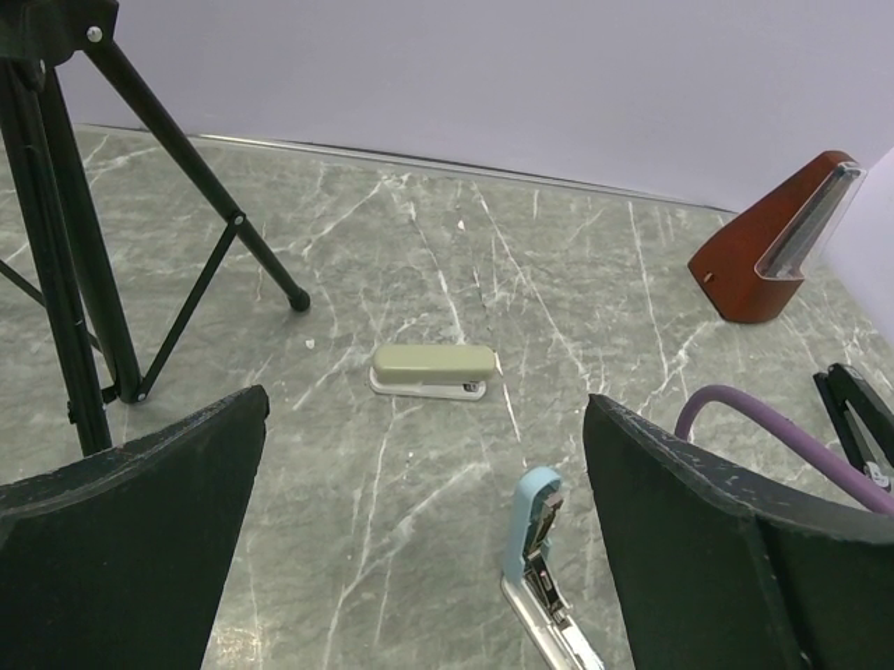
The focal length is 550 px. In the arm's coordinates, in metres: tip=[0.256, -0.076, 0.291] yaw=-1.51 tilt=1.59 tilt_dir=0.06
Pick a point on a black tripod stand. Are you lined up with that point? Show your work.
Black tripod stand: pixel (42, 34)
Going straight down, the gripper lands at: (314, 631)
Gap right in the image: about -0.150 m
Gap up in the image: about 0.128 m
Image right, in the arm's axes = (cos(yaw), sin(yaw)) = (cos(-1.51), sin(-1.51)) = (0.061, -0.998)
Image up, in the arm's axes = (-sin(yaw), cos(yaw)) = (0.998, 0.061)
Move = gap right * image right + gap up * image up = -0.150 * (0.061, -0.998) + 0.128 * (0.998, 0.061) = (0.119, 0.158) m
New position = tip + move = (0.256, -0.076) + (0.119, 0.158) = (0.375, 0.082) m
Length of the move = sqrt(0.119^2 + 0.158^2) = 0.198 m
Lined up (within 0.02 m)? 0.198 >= 0.02, so no
